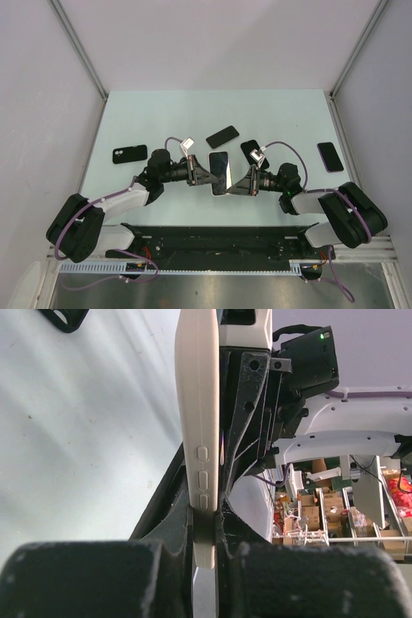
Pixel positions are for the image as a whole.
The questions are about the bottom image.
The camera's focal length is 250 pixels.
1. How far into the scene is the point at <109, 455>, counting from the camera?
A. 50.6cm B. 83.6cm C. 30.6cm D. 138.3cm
C
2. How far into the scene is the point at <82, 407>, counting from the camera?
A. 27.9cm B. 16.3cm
A
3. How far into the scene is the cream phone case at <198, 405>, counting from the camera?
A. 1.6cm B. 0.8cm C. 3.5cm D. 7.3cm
D
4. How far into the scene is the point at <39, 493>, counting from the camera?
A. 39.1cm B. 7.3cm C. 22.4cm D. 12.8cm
C
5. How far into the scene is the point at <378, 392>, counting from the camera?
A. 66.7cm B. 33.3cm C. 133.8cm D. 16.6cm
B
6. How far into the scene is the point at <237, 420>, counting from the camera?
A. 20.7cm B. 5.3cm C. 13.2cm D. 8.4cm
A
